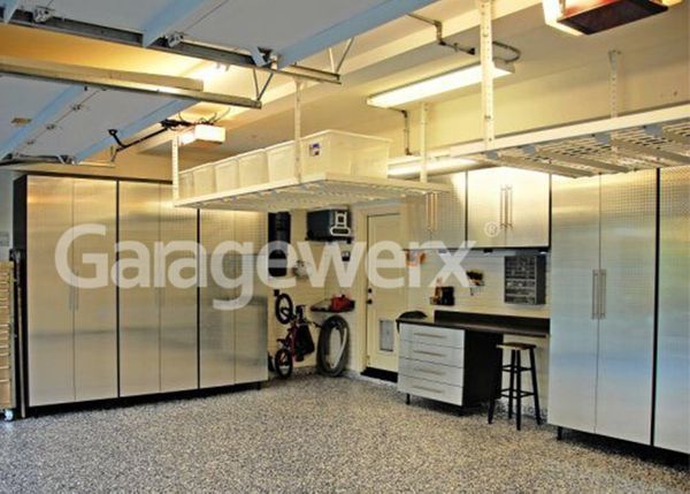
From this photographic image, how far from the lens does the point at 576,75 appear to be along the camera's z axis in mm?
4734

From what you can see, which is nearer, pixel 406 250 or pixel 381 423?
pixel 381 423

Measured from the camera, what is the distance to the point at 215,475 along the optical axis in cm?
438

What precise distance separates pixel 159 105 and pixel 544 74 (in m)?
2.84

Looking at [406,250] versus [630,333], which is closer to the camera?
[630,333]

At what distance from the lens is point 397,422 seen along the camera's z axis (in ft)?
19.0

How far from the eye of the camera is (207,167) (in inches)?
228

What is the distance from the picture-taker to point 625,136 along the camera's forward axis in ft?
10.8

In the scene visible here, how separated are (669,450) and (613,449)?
511mm

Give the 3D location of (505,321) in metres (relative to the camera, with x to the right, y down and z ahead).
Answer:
(1.58, 0.74, 6.11)

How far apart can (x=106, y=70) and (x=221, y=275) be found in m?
4.24

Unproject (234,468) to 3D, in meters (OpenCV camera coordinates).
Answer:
(-0.81, 1.61, 4.52)

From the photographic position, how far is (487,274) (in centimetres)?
639

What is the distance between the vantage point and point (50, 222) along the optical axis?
6.09 metres

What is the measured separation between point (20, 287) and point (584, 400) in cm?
526

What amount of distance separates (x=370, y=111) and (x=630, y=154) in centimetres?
254

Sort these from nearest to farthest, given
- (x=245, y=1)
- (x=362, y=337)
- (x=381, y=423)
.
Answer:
(x=245, y=1) < (x=381, y=423) < (x=362, y=337)

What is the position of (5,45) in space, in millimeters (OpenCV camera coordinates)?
(-2133, -1263, 3889)

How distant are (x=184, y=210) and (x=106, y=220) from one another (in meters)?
0.84

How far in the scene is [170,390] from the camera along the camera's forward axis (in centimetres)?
679

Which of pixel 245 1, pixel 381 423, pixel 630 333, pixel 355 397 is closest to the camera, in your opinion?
pixel 245 1

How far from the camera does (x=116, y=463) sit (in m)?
4.61

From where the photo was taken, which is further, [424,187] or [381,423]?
[381,423]
